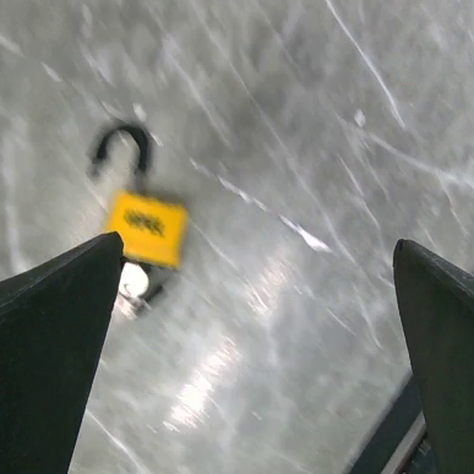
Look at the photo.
Input: Relative to my gripper, is the small brass padlock at (151,224) on the left or the right? Tell me briefly.
Output: Going by the photo, left.
Input: find the forward offset of the small brass padlock at (151,224) from the fingertips along the tool axis
Tell me briefly.
Output: Estimated 0.08 metres.
